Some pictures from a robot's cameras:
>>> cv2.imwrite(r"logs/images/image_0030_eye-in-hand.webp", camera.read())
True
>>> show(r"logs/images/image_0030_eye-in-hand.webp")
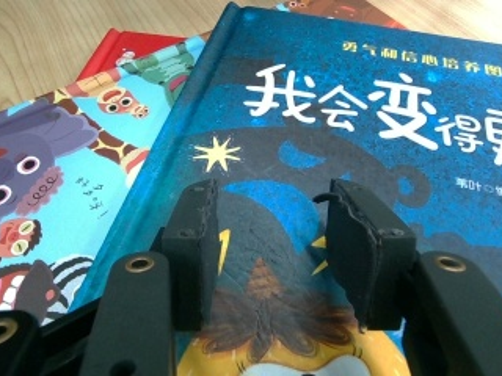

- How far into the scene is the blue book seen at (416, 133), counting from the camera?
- 0.135 m
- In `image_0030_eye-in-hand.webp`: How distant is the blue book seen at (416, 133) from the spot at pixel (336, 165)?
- 0.037 m
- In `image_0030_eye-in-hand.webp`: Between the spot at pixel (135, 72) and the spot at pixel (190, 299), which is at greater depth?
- the spot at pixel (135, 72)
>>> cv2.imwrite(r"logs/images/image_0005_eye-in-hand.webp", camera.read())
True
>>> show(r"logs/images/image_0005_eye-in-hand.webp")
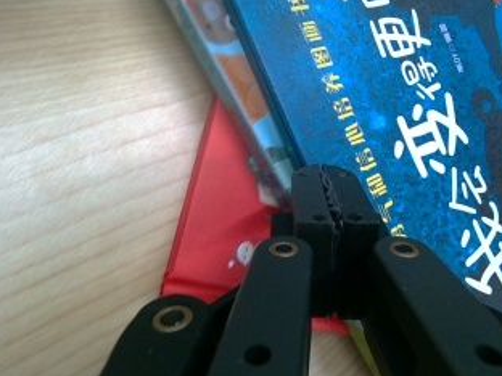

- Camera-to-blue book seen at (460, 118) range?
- 0.134 m
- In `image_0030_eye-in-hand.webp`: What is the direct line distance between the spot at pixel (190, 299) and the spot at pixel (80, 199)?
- 0.077 m
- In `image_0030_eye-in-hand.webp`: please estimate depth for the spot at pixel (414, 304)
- 0.067 m
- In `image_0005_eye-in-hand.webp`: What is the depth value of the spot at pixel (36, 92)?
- 0.110 m
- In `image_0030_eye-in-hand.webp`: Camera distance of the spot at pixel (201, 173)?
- 0.124 m
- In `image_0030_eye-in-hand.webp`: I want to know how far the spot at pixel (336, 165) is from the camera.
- 0.126 m
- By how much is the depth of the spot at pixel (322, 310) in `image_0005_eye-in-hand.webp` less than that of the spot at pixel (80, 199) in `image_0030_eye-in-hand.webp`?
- 0.047 m
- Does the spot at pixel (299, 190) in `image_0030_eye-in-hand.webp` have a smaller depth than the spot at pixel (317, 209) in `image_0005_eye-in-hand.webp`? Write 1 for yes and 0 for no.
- 0
